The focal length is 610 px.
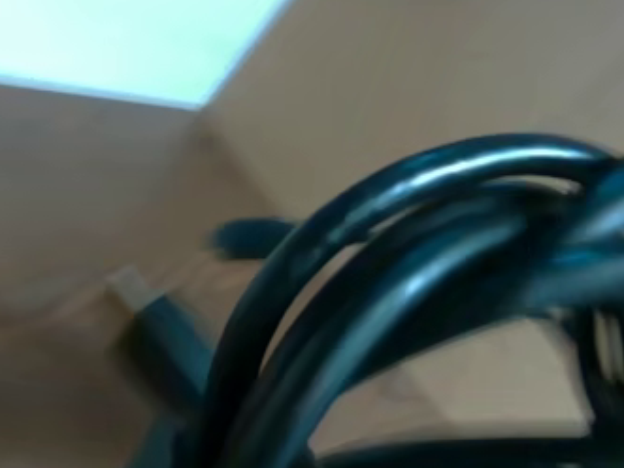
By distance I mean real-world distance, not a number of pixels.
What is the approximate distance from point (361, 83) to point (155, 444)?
2.894 feet

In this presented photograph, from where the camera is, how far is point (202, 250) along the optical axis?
74.6 cm

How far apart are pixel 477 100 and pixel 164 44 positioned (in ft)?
1.430

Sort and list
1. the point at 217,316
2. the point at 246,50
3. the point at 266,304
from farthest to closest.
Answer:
1. the point at 246,50
2. the point at 217,316
3. the point at 266,304

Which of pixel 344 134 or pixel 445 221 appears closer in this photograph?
pixel 445 221

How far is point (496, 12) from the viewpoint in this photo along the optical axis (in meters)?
0.835

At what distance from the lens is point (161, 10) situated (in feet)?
2.606

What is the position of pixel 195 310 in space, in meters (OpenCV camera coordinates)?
(-0.128, 0.083, 0.655)

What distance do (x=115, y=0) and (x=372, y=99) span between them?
0.387 metres

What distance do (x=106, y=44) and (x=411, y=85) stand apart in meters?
0.424

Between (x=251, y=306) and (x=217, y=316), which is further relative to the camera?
(x=217, y=316)

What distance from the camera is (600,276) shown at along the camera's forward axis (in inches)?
3.78

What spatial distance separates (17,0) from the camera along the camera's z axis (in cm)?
63.1

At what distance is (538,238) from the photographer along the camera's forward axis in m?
0.098

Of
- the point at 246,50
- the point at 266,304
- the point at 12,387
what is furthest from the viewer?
the point at 246,50

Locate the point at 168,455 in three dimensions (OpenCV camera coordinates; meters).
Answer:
(-0.019, 0.029, 0.078)

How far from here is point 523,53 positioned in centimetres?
82.5

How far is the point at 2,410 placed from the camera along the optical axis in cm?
42.0

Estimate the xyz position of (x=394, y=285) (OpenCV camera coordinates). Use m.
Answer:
(0.011, 0.007, 0.086)

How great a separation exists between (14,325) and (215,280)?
0.281m

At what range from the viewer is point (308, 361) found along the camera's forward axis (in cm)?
7.9

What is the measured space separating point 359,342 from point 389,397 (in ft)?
2.525

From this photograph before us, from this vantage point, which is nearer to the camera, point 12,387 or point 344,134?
point 12,387
